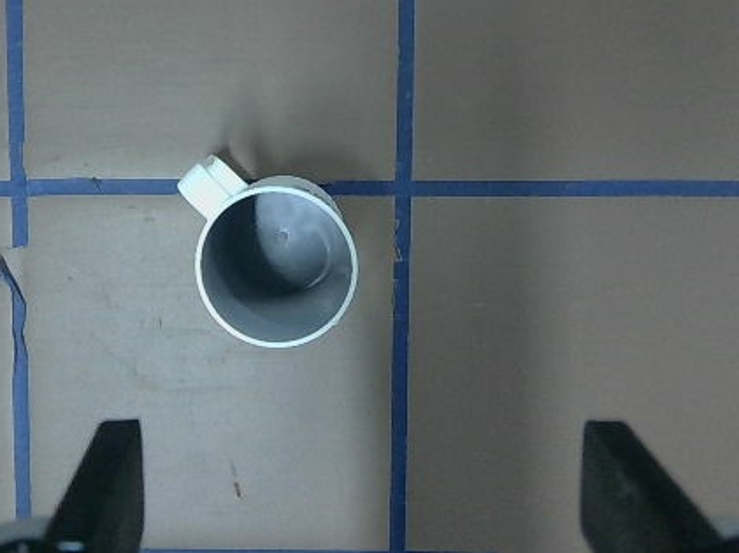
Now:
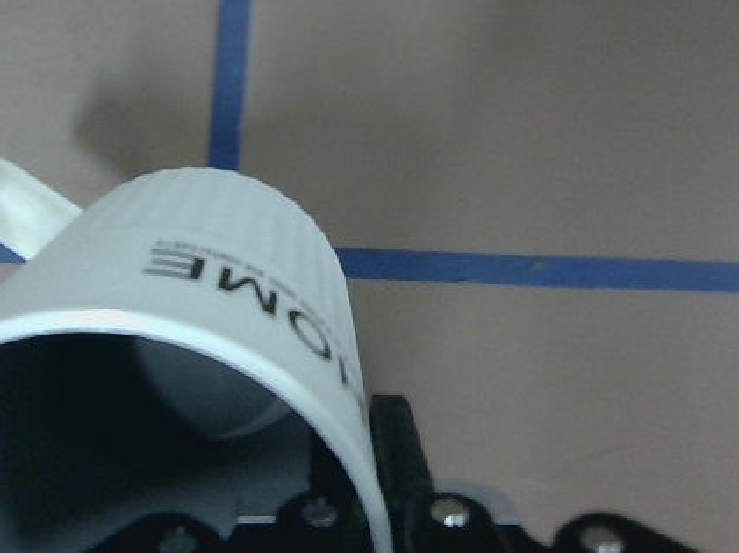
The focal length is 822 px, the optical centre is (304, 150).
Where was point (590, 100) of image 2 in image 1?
[517, 95]
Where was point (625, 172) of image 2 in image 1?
[538, 128]
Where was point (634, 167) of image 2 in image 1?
[542, 125]
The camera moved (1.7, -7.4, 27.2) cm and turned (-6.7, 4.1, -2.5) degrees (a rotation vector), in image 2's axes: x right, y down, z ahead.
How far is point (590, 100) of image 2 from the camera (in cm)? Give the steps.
In image 1: (517, 95)
Lens distortion: small
Corrected for the turn = (517, 95) rotated by (6.7, -4.1, 2.5) degrees = (462, 7)
Parallax in x = 462 - 590 = -128 px
Pixels from centre = 462 - 304 = 158 px
Depth = (focal length × move right - pixels from centre × move ahead) / parallax = (822 × 1.7 - 158 × 27.2) / (-128) = (1397.4 - 4297.6) / (-128) = -2900.2 / (-128) = 22.7 cm
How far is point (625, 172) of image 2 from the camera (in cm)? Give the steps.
In image 1: (538, 128)
Lens distortion: small
Corrected for the turn = (538, 128) rotated by (6.7, -4.1, 2.5) degrees = (480, 41)
Parallax in x = 480 - 625 = -145 px
Pixels from centre = 480 - 304 = 176 px
Depth = (focal length × move right - pixels from centre × move ahead) / parallax = (822 × 1.7 - 176 × 27.2) / (-145) = (1397.4 - 4787.2) / (-145) = -3389.8 / (-145) = 23.4 cm
